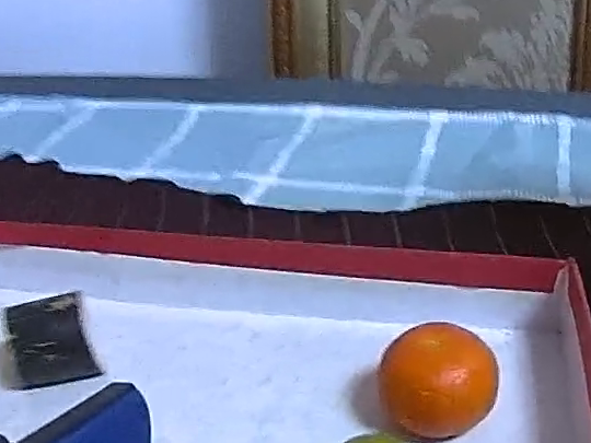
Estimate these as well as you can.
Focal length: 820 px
If an object at the centre and the orange at (433, 374) were listed from left to right, would the orange at (433, 374) be listed after or before the centre object?
a. before b. after
Answer: b. after
If the robot shifts sideways to the camera's left, does it go toward or away from the orange at (433, 374)?
a. away from b. toward
Answer: a. away from
